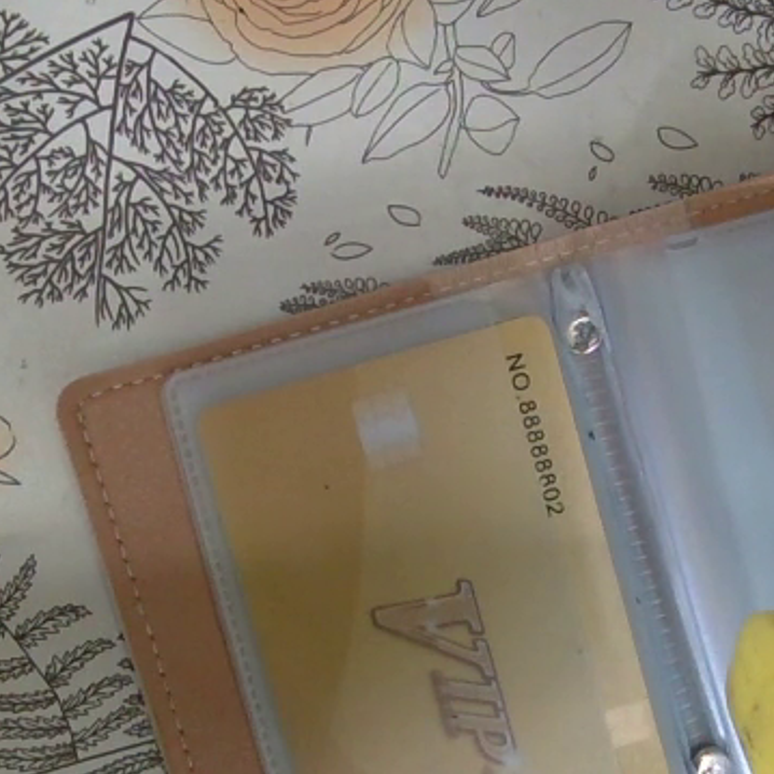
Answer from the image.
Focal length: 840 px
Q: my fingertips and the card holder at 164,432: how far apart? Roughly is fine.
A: 4 centimetres in a straight line.
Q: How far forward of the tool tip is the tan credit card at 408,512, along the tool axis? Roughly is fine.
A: About 3 centimetres, forward only.
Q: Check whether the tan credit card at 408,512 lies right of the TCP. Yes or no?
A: Yes
